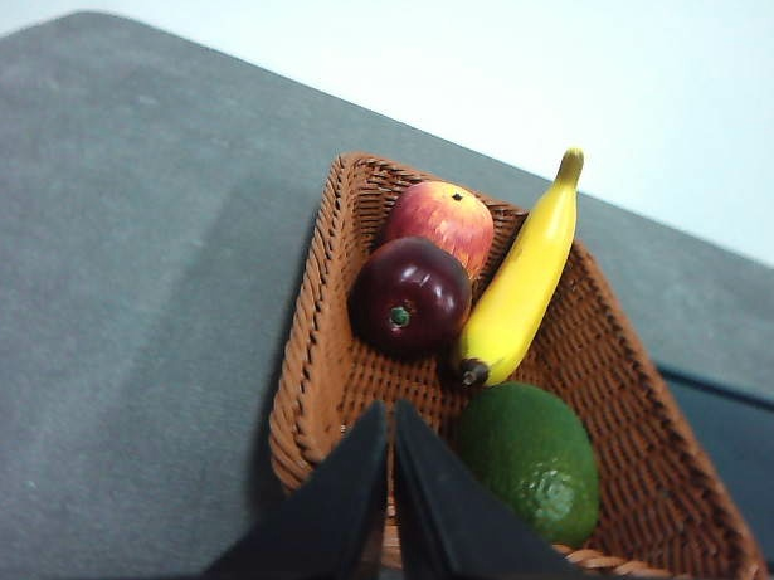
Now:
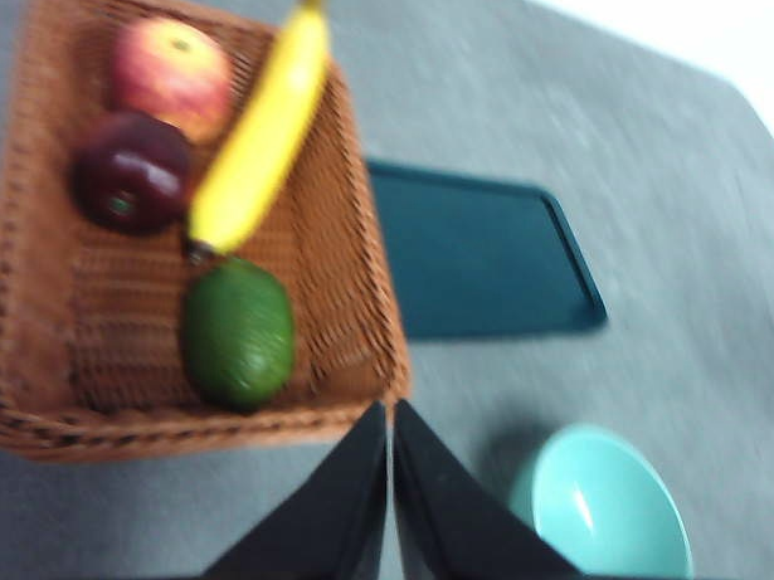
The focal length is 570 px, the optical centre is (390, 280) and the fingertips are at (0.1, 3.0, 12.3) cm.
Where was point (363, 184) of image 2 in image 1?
[631, 335]
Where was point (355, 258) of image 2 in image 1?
[638, 408]
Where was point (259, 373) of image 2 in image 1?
[570, 499]
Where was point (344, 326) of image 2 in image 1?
[636, 490]
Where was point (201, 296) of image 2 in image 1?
[486, 407]
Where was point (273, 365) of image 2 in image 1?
[583, 495]
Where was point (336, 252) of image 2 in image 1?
[609, 404]
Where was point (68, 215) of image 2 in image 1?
[345, 330]
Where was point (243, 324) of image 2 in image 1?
[546, 439]
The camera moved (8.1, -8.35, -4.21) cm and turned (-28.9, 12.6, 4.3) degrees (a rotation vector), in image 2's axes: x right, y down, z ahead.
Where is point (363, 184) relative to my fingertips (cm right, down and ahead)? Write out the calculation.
Match in image 1: (631, 335)
Lens distortion: small
With the camera's turn undone = (631, 335) rotated by (28.9, -12.6, -4.3) degrees = (498, 24)
Parallax in y = 24 - 184 = -160 px
Pixels from centre = 24 - 280 = -256 px
Depth = (focal length * move down - pixels from centre * move ahead) / parallax = (570 * (-8.35) - (-256) * (-4.21)) / (-160) = (-4759.5 - 1077.76) / (-160) = -5837.26 / (-160) = 36.5 cm
Right of the camera = (x - centre x) * depth / focal length = (363 - 390) * 36.5 / 570 = -1.7 cm
Down from the camera = (y - centre y) * depth / focal length = (184 - 280) * 36.5 / 570 = -6.1 cm
From the fingertips = (right, down, depth) - fingertips = (-1.7, -6.1, 36.5) - (0.1, 3.0, 12.3) = (-1.8, -9.1, 24.2) cm
Between the fingers? no
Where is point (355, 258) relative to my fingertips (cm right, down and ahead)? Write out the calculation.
Match in image 1: (638, 408)
Lens distortion: small
With the camera's turn undone = (638, 408) rotated by (28.9, -12.6, -4.3) degrees = (499, 100)
Parallax in y = 100 - 258 = -158 px
Pixels from centre = 100 - 280 = -180 px
Depth = (focal length * move down - pixels from centre * move ahead) / parallax = (570 * (-8.35) - (-180) * (-4.21)) / (-158) = (-4759.5 - 757.8) / (-158) = -5517.3 / (-158) = 34.9 cm
Right of the camera = (x - centre x) * depth / focal length = (355 - 390) * 34.9 / 570 = -2.1 cm
Down from the camera = (y - centre y) * depth / focal length = (258 - 280) * 34.9 / 570 = -1.3 cm
From the fingertips = (right, down, depth) - fingertips = (-2.1, -1.3, 34.9) - (0.1, 3.0, 12.3) = (-2.2, -4.3, 22.6) cm
Between the fingers? no
